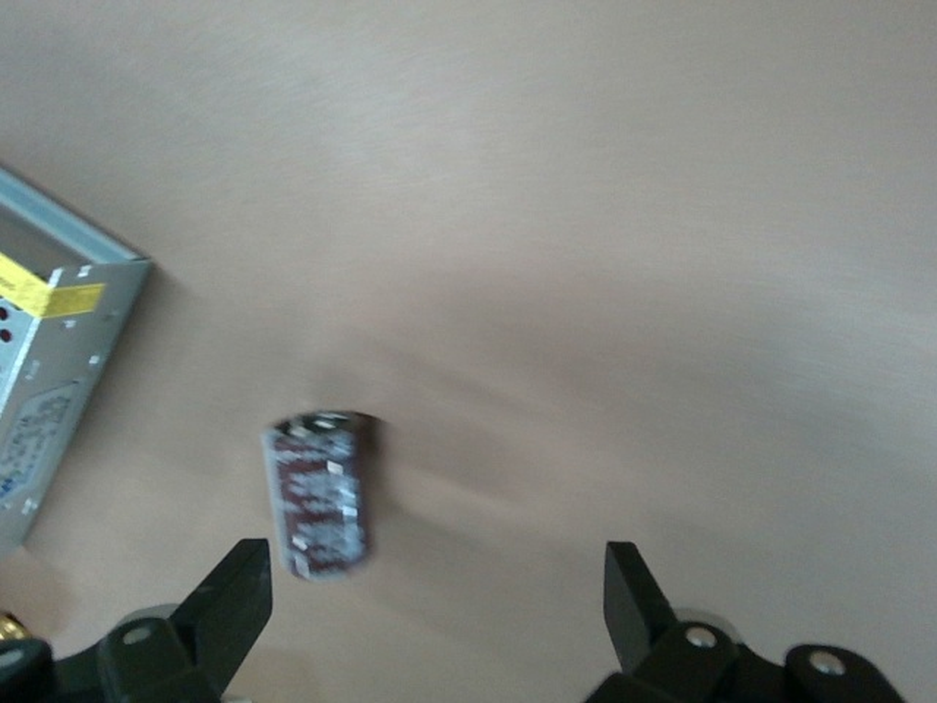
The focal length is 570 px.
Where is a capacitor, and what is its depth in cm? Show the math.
Position in the image: (319, 494)
Opposite edges: (321, 410), (321, 579)
Size in the image = 579 - 410 = 169 px
Actual size ≈ 5.2 cm
Distance = focal length * actual size / size in the image = 570 * 5.2 / 169 = 17.5 cm
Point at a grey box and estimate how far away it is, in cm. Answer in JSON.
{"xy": [44, 381], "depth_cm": 17.1}
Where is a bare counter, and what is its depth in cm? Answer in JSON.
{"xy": [615, 218], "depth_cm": 17.0}
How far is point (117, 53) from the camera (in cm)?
17.4
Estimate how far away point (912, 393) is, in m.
0.17
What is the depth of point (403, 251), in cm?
17.8
